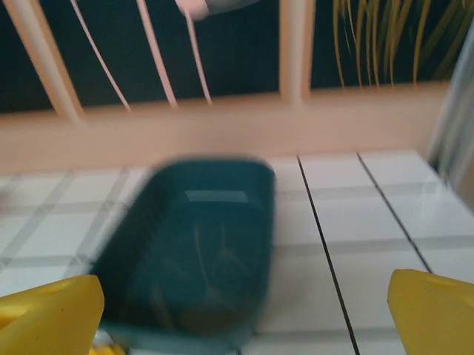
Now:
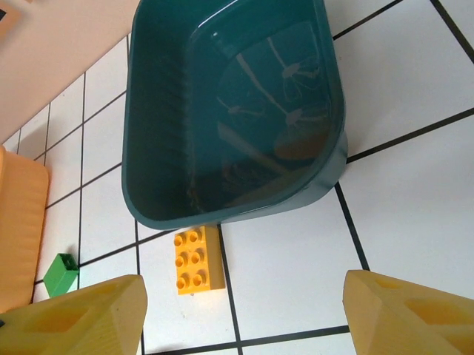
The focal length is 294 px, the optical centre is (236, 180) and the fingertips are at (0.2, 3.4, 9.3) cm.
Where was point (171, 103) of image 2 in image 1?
[142, 235]
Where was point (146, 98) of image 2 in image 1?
[129, 222]
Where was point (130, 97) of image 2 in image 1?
[125, 216]
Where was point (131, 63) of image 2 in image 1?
[135, 193]
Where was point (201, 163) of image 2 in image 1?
[135, 293]
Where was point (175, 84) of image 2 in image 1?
[149, 223]
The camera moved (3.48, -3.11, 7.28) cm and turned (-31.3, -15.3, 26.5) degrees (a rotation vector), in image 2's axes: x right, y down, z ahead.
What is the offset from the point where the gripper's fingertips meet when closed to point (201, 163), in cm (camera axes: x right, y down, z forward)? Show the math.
Same point in image 1: (135, 293)
Lens distortion: small
With the camera's turn undone = (135, 293) rotated by (31.3, 15.3, -26.5) degrees = (239, 142)
Disparity in x = 239 - 201 = 38 px
Pixels from centre = 239 - 236 = 3 px
Depth = (focal length * move right - pixels from centre * move ahead) / disparity = (294 * 3.48 - 3 * 7.28) / 38 = (1023.12 - 21.84) / 38 = 1001.28 / 38 = 26.3 cm
Right of the camera = (x - centre x) * depth / focal length = (201 - 236) * 26.3 / 294 = -3.1 cm
Down from the camera = (y - centre y) * depth / focal length = (163 - 180) * 26.3 / 294 = -1.5 cm
From the fingertips = (right, down, depth) - fingertips = (-3.1, -1.5, 26.3) - (0.2, 3.4, 9.3) = (-3.3, -4.9, 17.0) cm
Between the fingers? no
